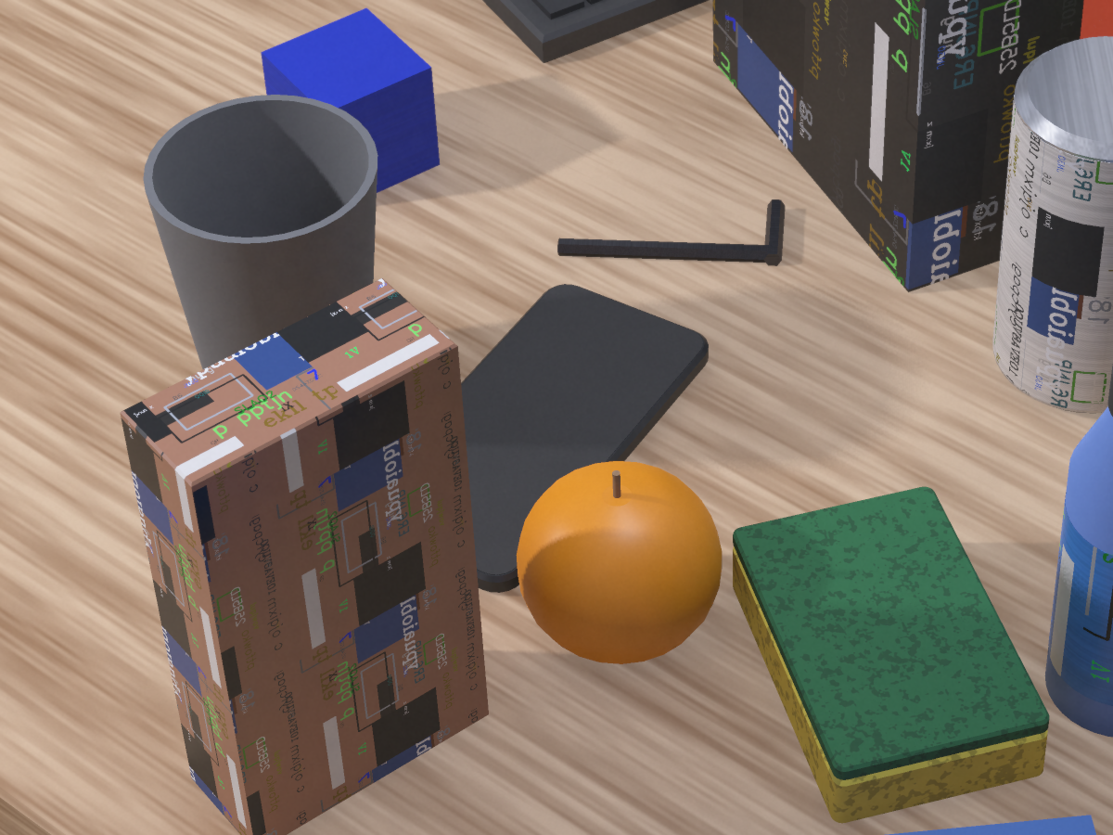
Q1. How far away from the viewer does the block at (364, 88) sit in cm? Digits only.
A1. 112.1

Q2. how far the cup at (262, 193) from the box at (313, 558)
In cm, please. Digits only.
A2. 22.1

Q3. Checking: how far is the sponge at (888, 654) from my camera right now in cm? Digits only.
A3. 93.3

Q4. Is it more than 70 centimetres from the camera to the cup at (262, 193)?
A4. yes

Q5. The box at (313, 558) is how far from the camera in cm? Digits only.
A5. 85.7

Q6. please estimate depth for the spot at (851, 555)
In cm, please. Digits only.
A6. 96.4

